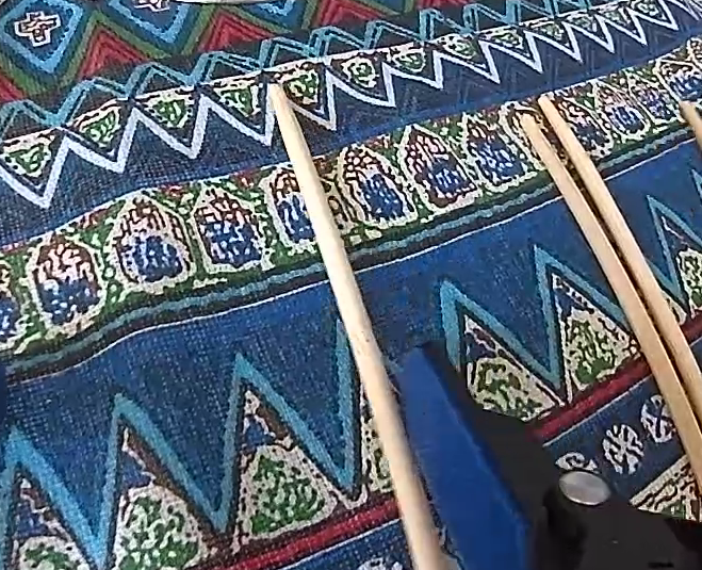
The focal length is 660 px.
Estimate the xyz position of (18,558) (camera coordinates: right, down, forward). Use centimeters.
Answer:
(-5.6, 5.2, 10.0)

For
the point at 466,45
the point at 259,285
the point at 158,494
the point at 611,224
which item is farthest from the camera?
the point at 466,45

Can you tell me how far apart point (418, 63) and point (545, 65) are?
43mm

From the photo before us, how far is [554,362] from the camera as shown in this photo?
0.461 feet

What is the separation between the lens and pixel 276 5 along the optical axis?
0.607 feet

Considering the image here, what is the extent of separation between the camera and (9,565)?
0.099m

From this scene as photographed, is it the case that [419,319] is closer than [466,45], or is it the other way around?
[419,319]

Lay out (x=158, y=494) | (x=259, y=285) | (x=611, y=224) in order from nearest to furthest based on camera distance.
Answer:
(x=158, y=494)
(x=259, y=285)
(x=611, y=224)

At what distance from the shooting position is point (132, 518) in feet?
0.357

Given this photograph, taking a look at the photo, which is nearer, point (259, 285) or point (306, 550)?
point (306, 550)

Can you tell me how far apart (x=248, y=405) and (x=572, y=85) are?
0.137 meters

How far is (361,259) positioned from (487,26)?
0.102m

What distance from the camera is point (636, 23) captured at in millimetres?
213

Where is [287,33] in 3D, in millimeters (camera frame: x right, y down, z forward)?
(-17, -71, 176)

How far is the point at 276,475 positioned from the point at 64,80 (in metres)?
0.115

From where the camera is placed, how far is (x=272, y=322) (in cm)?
13.4

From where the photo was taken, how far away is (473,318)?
14.2cm

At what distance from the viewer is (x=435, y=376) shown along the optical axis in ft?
0.348

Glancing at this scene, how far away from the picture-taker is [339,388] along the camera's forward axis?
0.424 feet

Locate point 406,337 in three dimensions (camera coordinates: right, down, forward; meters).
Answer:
(0.012, 0.011, 0.137)

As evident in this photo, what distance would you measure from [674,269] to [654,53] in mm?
91

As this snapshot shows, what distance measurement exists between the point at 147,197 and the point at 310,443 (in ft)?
0.216

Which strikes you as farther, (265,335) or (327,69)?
(327,69)
